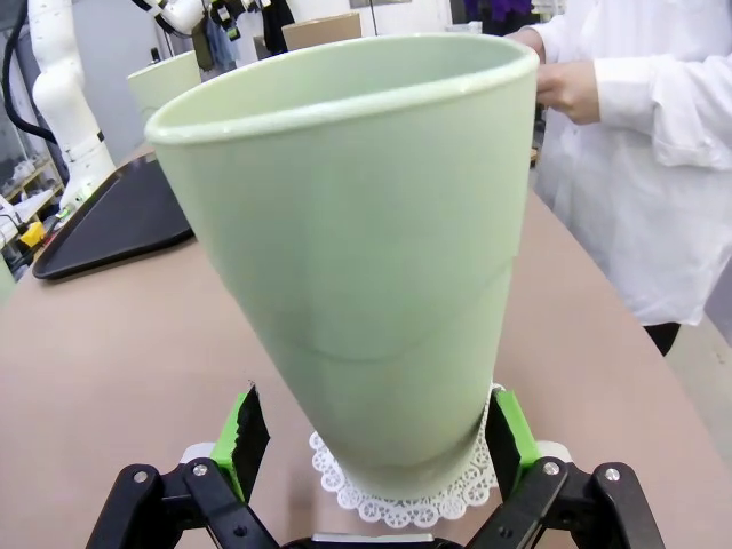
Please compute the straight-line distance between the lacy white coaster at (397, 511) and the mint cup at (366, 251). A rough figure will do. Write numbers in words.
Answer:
thirteen centimetres
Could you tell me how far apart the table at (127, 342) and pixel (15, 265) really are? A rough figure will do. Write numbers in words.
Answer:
eighty centimetres
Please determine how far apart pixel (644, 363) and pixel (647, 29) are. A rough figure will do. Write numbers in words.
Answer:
forty-one centimetres
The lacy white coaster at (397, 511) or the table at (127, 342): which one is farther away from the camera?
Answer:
the table
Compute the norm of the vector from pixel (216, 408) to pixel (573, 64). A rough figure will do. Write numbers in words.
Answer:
forty-five centimetres
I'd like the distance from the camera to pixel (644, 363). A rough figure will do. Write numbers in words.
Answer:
eighteen centimetres
